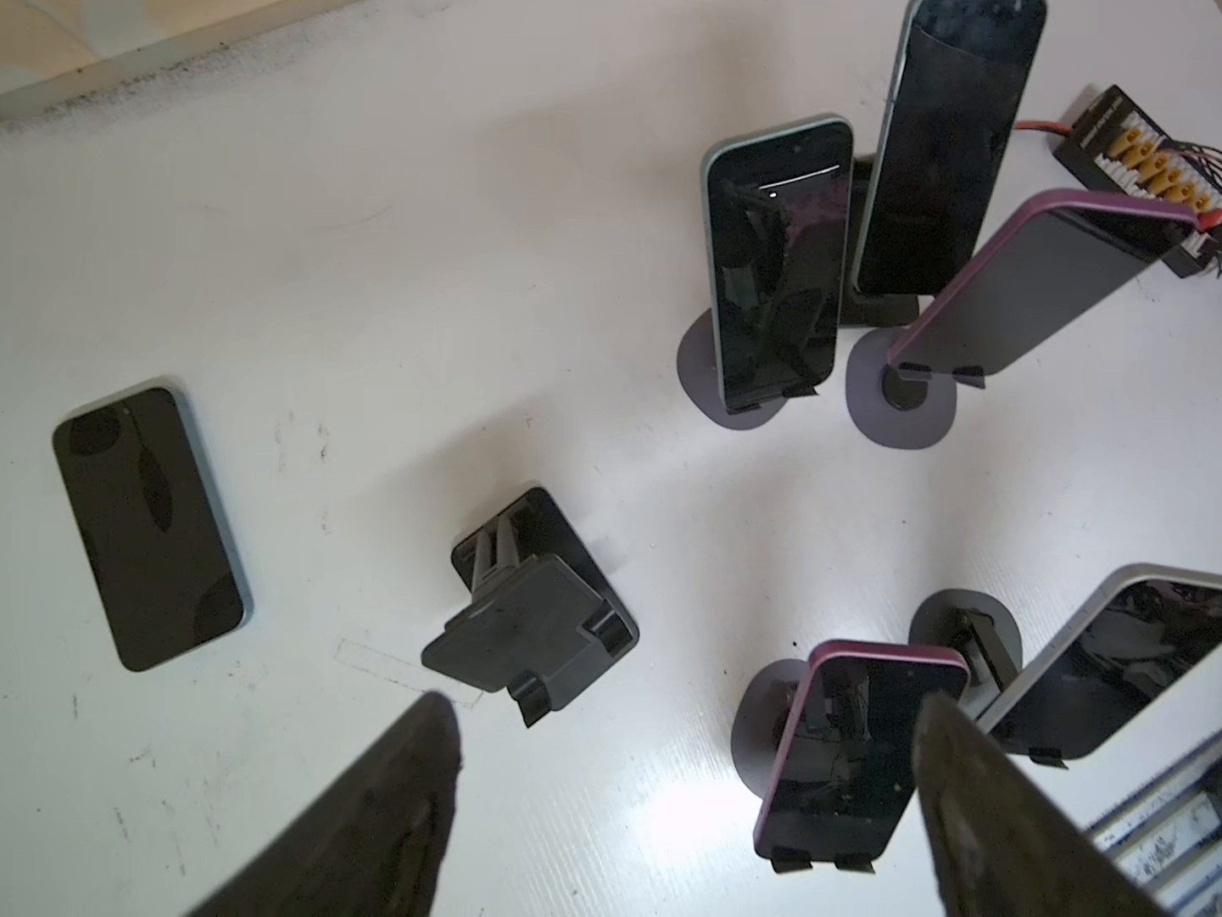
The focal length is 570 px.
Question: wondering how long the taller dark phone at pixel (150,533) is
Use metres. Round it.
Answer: Probably 0.15 metres.

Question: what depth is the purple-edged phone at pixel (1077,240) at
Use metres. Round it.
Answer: Looks like 0.24 metres.

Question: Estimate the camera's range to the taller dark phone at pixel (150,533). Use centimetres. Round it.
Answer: It's 34 centimetres away.

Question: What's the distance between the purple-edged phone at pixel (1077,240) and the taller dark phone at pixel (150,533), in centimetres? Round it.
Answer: roughly 51 centimetres

